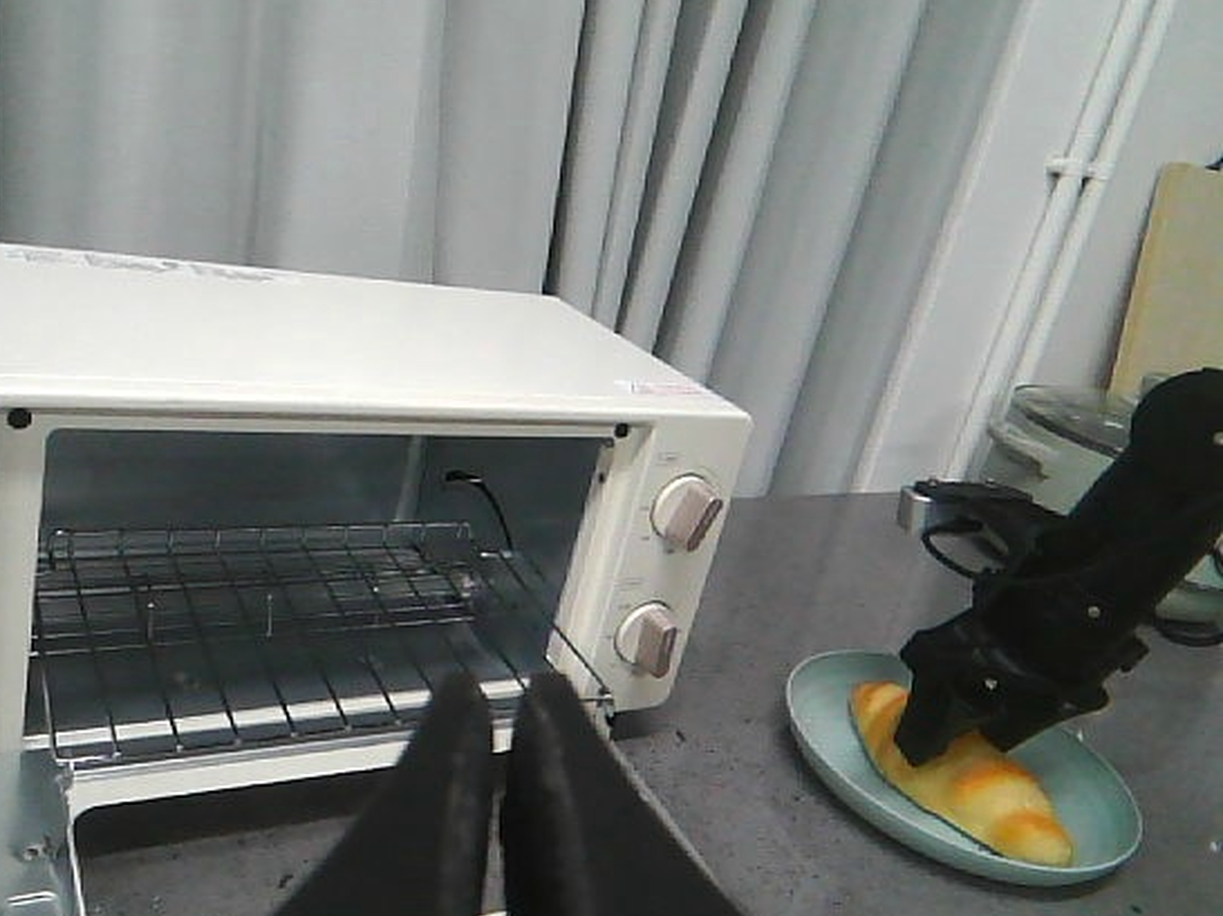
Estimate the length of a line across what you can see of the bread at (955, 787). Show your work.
Physical size ≈ 5.0 cm
Endpoints: (939, 814), (984, 740)
Apparent size = √((984 − 939)² + (814 − 740)²) = 87 px
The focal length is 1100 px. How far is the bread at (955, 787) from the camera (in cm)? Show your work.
Depth = focal length × physical size ÷ apparent size = 1100 × 5.0 ÷ 87 = 63.2 cm
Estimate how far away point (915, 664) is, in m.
0.609
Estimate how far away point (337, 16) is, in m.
0.675
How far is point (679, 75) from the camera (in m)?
0.855
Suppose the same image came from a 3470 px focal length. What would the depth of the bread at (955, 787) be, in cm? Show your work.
Depth = focal length × physical size ÷ apparent size = 3470 × 5.0 ÷ 87 = 199.4 cm
